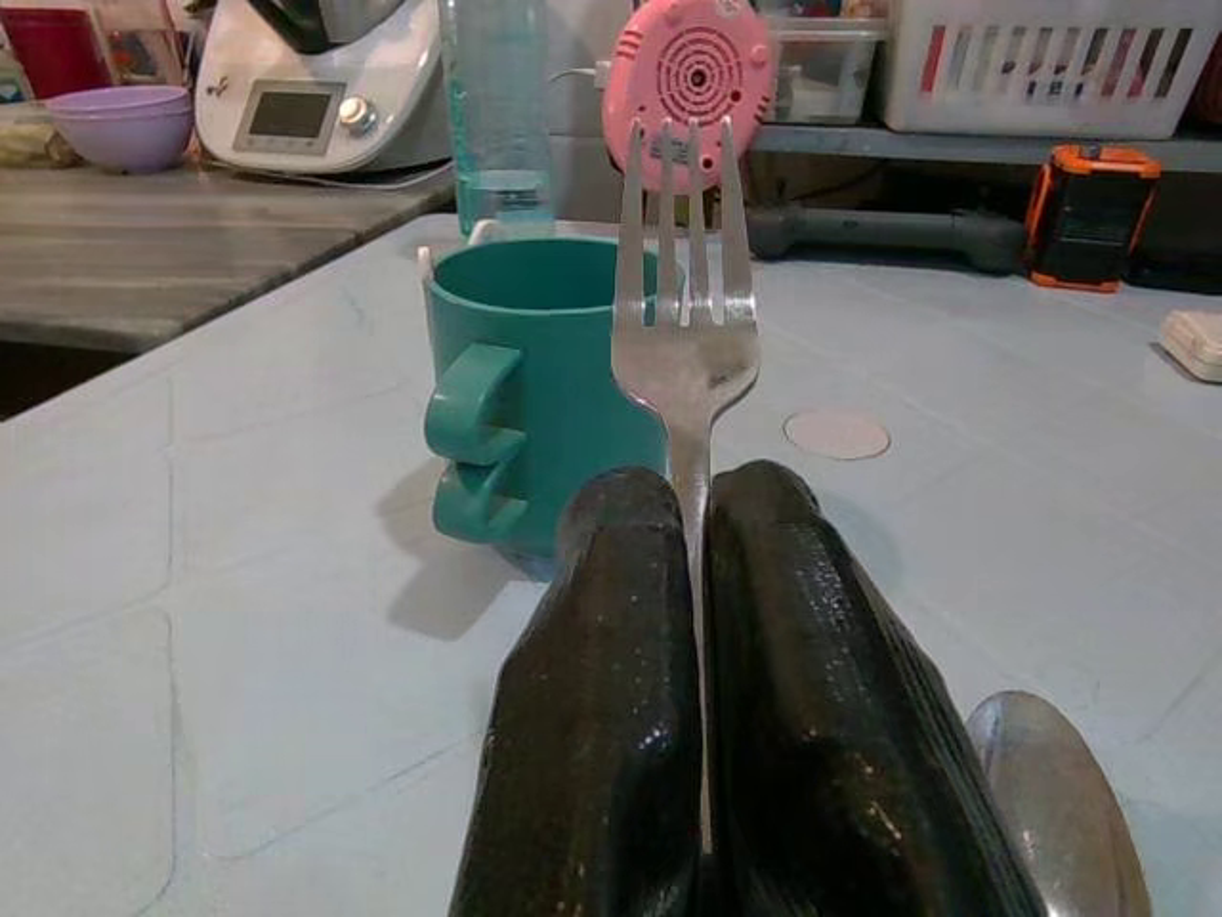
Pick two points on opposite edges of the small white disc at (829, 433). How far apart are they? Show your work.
Actual size ≈ 4.6 cm
Endpoints: (783, 433), (888, 433)
Apparent size = 888 - 783 = 105 px
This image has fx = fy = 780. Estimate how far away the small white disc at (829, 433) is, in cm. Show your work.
Depth = focal length * actual size / apparent size = 780 * 4.6 / 105 = 34.2 cm
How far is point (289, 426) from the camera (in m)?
0.339
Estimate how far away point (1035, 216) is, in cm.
52.4
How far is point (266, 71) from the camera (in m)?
0.810
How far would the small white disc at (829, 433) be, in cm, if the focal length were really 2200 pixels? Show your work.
Depth = focal length * actual size / apparent size = 2200 * 4.6 / 105 = 96.4 cm
